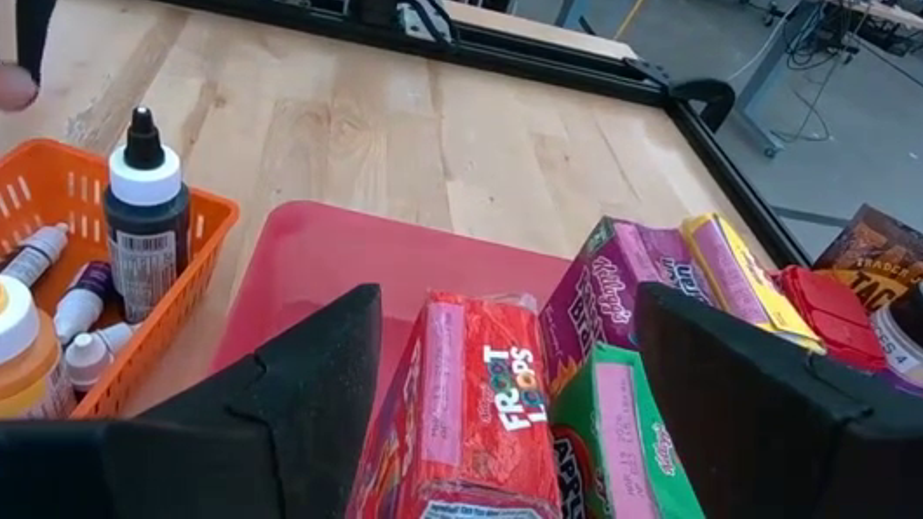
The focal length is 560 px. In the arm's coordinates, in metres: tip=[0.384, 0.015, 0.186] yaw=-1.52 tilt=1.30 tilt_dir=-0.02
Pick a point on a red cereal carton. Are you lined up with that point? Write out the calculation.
Red cereal carton: pixel (458, 455)
Going straight down, the gripper lands at: (429, 477)
Error right in the picture: about 0.008 m
Error up in the picture: about 0.007 m
Picture right, in the arm's axes = (cos(yaw), sin(yaw)) = (cos(-1.52), sin(-1.52)) = (0.051, -0.999)
Picture up, in the arm's axes = (-sin(yaw), cos(yaw)) = (0.999, 0.051)
Move = error right * picture right + error up * picture up = 0.008 * (0.051, -0.999) + 0.007 * (0.999, 0.051) = (0.007, -0.008) m
New position = tip + move = (0.384, 0.015) + (0.007, -0.008) = (0.391, 0.007) m
Distance to move = sqrt(0.007^2 + (-0.008)^2) = 0.011 m
Lined up (within 0.02 m)? 0.011 < 0.02, so yes
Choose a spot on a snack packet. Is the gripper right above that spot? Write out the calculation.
Snack packet: pixel (620, 472)
Going straight down, the gripper lands at: (429, 477)
Error right in the picture: about 0.059 m
Error up in the picture: about 0.010 m
Picture right, in the arm's axes = (cos(yaw), sin(yaw)) = (cos(-1.52), sin(-1.52)) = (0.051, -0.999)
Picture up, in the arm's axes = (-sin(yaw), cos(yaw)) = (0.999, 0.051)
Move = error right * picture right + error up * picture up = 0.059 * (0.051, -0.999) + 0.010 * (0.999, 0.051) = (0.013, -0.058) m
New position = tip + move = (0.384, 0.015) + (0.013, -0.058) = (0.397, -0.043) m
Distance to move = sqrt(0.013^2 + (-0.058)^2) = 0.059 m
Lined up (within 0.02 m)? 0.059 >= 0.02, so no
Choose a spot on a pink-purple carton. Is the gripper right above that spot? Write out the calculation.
Pink-purple carton: pixel (633, 255)
Going straight down, the gripper lands at: (429, 477)
Error right in the picture: about 0.085 m
Error up in the picture: about 0.107 m
Picture right, in the arm's axes = (cos(yaw), sin(yaw)) = (cos(-1.52), sin(-1.52)) = (0.051, -0.999)
Picture up, in the arm's axes = (-sin(yaw), cos(yaw)) = (0.999, 0.051)
Move = error right * picture right + error up * picture up = 0.085 * (0.051, -0.999) + 0.107 * (0.999, 0.051) = (0.111, -0.079) m
New position = tip + move = (0.384, 0.015) + (0.111, -0.079) = (0.495, -0.064) m
Distance to move = sqrt(0.111^2 + (-0.079)^2) = 0.136 m
Lined up (within 0.02 m)? 0.136 >= 0.02, so no
